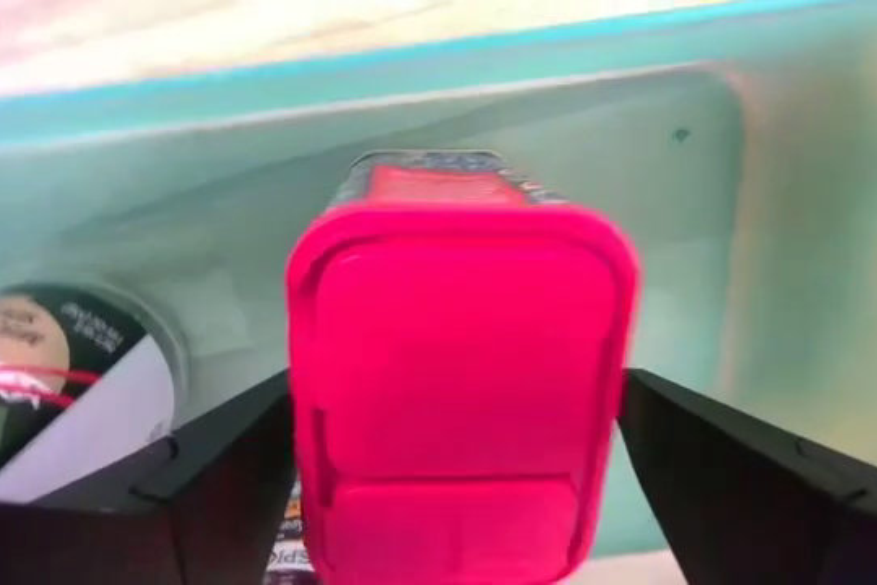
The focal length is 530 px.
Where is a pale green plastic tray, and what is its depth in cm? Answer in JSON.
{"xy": [804, 244], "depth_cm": 15.4}
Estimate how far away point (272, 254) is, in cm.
14.9
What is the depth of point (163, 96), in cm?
13.3
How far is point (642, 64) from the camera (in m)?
0.134
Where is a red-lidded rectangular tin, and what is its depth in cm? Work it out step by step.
Location: (460, 390)
Edges: (291, 368), (622, 368)
Apparent size = 622 - 291 = 331 px
Physical size ≈ 4.7 cm
Distance from the camera = focal length * physical size / apparent size = 530 * 4.7 / 331 = 7.5 cm
